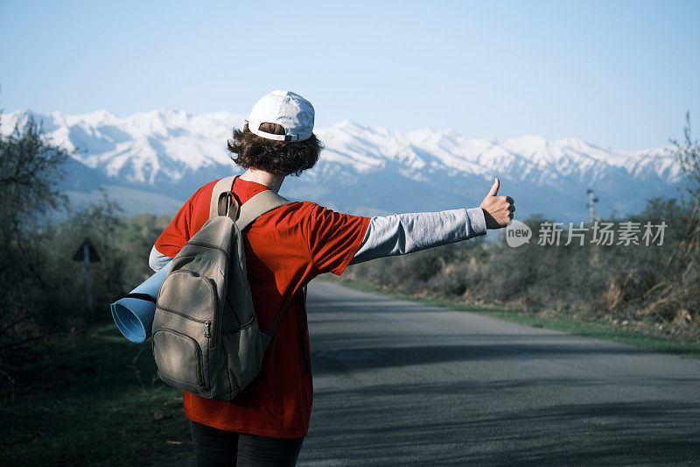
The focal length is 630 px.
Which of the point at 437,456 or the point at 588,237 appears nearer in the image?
the point at 437,456

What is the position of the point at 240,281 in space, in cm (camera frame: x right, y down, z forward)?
(-37, 16, 211)

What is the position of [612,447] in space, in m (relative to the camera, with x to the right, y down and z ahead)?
(2.09, 1.70, 4.98)

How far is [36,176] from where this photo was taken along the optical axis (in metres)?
14.8

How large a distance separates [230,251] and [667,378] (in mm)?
7428

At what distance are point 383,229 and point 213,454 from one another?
3.40 ft

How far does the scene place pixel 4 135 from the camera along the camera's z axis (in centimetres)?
1452

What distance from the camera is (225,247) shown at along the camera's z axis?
2088 mm

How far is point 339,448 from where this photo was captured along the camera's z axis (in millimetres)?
5137

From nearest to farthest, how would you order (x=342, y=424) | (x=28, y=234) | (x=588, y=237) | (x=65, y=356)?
(x=342, y=424) < (x=65, y=356) < (x=28, y=234) < (x=588, y=237)

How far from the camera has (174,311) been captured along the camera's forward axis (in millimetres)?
2135

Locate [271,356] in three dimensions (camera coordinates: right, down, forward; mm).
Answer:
(-274, 428, 2189)

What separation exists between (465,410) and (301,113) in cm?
473

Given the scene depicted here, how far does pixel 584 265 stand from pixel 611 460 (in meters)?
14.9

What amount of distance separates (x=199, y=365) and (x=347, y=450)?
3.27 metres

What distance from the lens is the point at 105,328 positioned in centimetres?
1590

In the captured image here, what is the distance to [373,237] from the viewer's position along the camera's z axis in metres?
2.17

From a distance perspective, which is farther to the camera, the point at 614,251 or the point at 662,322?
the point at 614,251

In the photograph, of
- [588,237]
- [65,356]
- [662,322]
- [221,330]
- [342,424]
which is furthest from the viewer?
[588,237]

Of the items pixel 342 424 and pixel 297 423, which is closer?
pixel 297 423

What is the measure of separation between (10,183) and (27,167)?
0.81 metres

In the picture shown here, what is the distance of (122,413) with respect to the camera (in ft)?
21.8

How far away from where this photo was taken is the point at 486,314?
17188 millimetres
